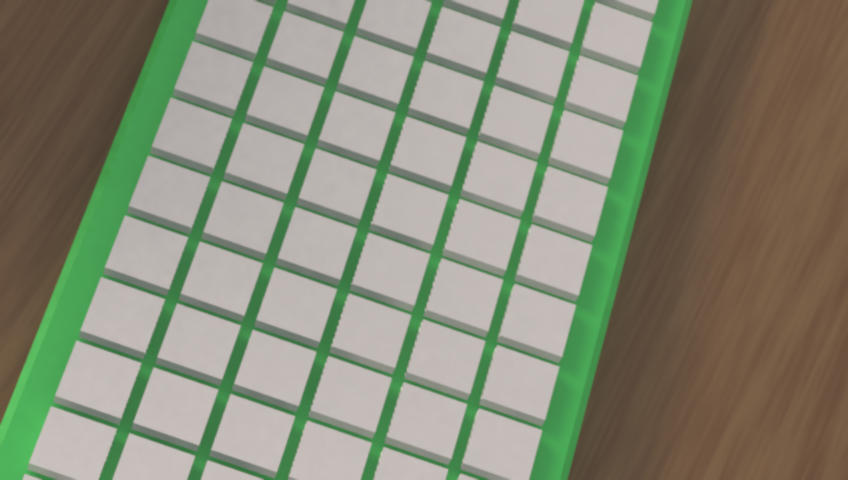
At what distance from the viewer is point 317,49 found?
0.780m

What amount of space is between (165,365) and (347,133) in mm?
84

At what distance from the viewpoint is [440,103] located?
78.0cm

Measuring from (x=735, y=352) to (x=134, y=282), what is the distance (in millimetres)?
157

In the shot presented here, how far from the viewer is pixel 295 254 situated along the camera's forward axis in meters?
0.744

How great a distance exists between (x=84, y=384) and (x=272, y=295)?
0.053 meters

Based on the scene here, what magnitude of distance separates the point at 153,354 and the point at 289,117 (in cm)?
7.8

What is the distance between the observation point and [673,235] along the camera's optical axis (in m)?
0.796

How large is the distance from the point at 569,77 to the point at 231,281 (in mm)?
117

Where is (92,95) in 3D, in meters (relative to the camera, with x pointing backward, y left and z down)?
(-0.777, 0.084, -0.037)

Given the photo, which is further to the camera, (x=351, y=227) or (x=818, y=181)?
(x=818, y=181)

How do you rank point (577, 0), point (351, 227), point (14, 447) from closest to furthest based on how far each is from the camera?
point (14, 447) → point (351, 227) → point (577, 0)

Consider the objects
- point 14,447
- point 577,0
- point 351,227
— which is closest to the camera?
point 14,447

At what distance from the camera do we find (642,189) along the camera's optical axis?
78.6 centimetres

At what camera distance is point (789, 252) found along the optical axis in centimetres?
80.1

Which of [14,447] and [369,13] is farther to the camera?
[369,13]

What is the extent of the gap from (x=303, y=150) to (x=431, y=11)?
0.196ft

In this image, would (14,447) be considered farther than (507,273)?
No

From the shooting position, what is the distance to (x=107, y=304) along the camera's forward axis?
72.4 cm

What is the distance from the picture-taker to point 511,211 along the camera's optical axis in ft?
2.522

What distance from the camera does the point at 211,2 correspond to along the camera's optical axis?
0.781 metres

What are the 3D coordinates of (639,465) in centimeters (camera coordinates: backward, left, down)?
(-75.4, -5.3, 5.5)

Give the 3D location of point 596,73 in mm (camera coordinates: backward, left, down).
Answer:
(-797, -45, -43)
